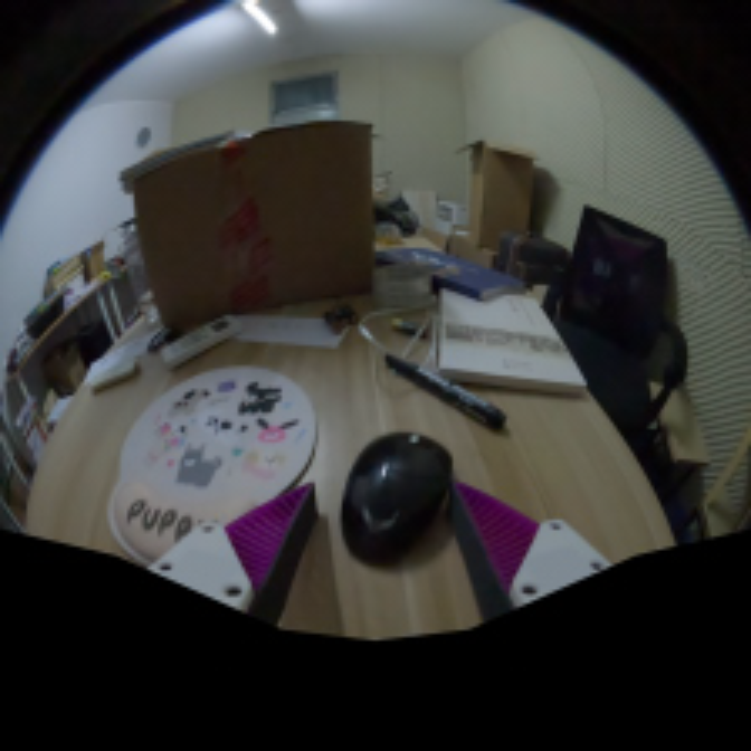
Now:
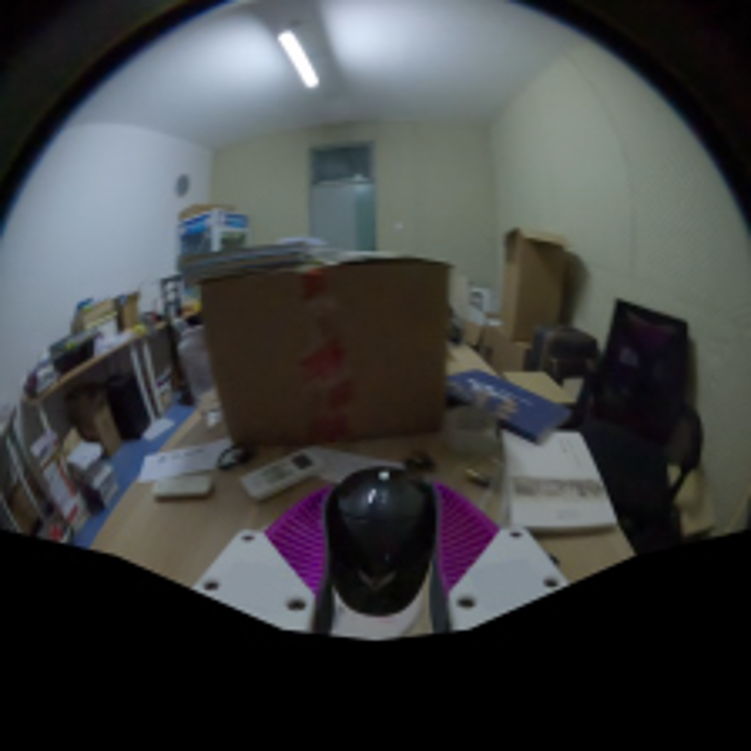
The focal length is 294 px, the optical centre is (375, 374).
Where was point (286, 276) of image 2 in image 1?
[206, 153]
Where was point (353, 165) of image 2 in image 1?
[317, 94]
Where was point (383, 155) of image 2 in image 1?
[347, 83]
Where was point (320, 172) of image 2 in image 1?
[281, 103]
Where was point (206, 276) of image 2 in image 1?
[139, 174]
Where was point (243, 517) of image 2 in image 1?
[158, 384]
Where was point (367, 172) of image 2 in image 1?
[331, 99]
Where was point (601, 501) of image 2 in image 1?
[563, 359]
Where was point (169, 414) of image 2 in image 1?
hidden
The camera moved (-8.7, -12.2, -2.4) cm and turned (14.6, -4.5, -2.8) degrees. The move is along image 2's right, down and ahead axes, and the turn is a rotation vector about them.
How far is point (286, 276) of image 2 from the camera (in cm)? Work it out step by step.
Same point in image 1: (206, 153)
Lens distortion: too large to triangulate
Depth: about 41.4 cm
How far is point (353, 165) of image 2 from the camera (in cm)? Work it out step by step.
Same point in image 1: (317, 94)
Lens distortion: too large to triangulate
Depth: about 310.6 cm
